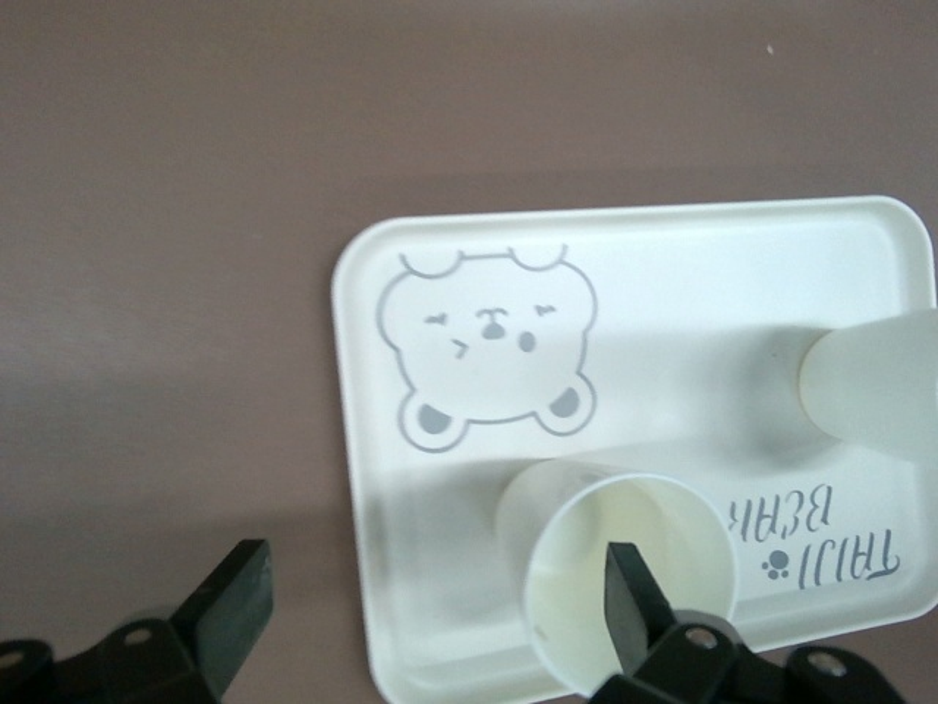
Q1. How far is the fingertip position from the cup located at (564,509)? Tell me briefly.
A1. Close to 2.1 in.

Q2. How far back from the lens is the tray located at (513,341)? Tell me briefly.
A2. It's about 10.4 in away.

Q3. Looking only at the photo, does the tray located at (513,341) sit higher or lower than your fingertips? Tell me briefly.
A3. In the photo, the tray located at (513,341) appears higher than the fingertips.

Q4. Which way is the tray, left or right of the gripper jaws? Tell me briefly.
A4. Right.

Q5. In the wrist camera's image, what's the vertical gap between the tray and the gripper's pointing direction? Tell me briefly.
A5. Move 2.4 in up.

